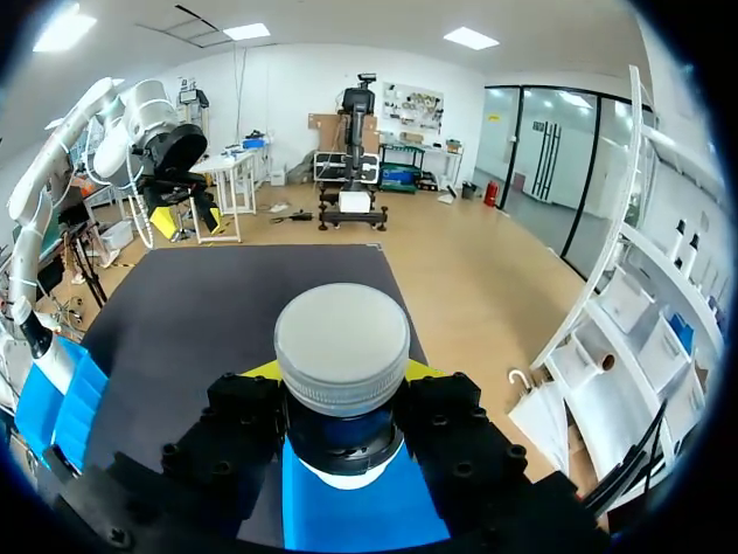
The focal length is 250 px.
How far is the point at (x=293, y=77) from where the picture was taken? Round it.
2.8 m
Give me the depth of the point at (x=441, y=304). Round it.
1.7 m
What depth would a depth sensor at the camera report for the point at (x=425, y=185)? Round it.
3.9 m
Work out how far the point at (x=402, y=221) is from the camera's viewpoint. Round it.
2.8 m
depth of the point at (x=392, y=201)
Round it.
3.3 m
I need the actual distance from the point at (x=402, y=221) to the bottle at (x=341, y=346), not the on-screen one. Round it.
2.8 m
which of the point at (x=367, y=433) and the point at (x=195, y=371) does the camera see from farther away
the point at (x=195, y=371)
